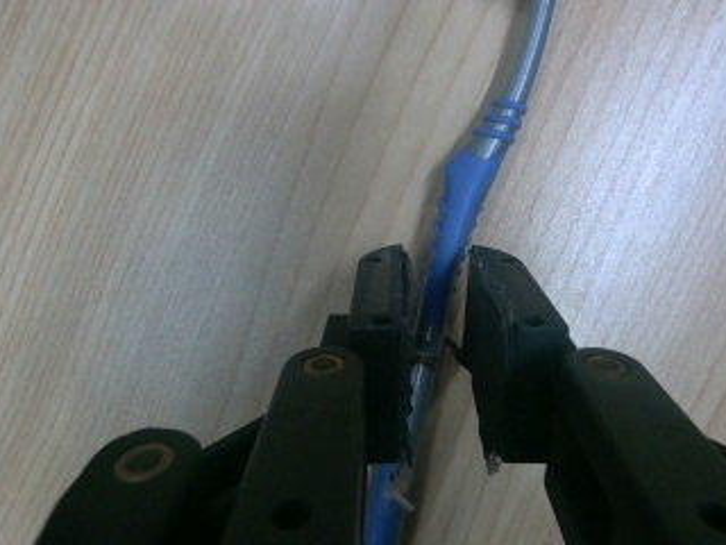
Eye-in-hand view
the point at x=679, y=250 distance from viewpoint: 0.109 meters
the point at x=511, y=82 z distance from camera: 0.110 meters
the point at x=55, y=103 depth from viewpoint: 0.125 meters
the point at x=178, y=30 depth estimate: 0.120 meters
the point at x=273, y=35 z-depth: 0.118 meters
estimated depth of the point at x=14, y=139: 0.126 meters
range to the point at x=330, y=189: 0.118 meters
